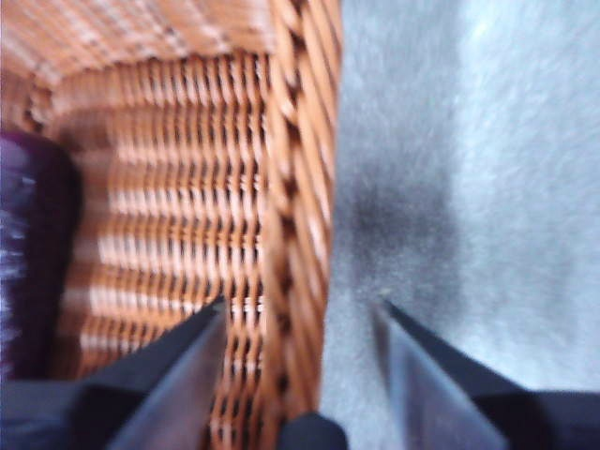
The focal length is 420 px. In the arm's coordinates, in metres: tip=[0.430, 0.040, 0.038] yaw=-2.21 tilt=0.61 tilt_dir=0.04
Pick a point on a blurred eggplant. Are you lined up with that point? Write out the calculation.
Blurred eggplant: pixel (28, 254)
Going straight down, the gripper lands at: (333, 299)
Offset right in the picture ~ -0.096 m
Offset up in the picture ~ 0.015 m
Picture right, in the arm's axes = (cos(yaw), sin(yaw)) = (cos(-2.21), sin(-2.21)) = (-0.597, -0.803)
Picture up, in the arm's axes = (-sin(yaw), cos(yaw)) = (0.803, -0.597)
Move = offset right * picture right + offset up * picture up = -0.096 * (-0.597, -0.803) + 0.015 * (0.803, -0.597) = (0.069, 0.068) m
New position = tip + move = (0.430, 0.040) + (0.069, 0.068) = (0.499, 0.108) m
Length of the move = sqrt(0.069**2 + 0.068**2) = 0.097 m
Lined up (within 0.02 m)? 0.097 >= 0.02, so no
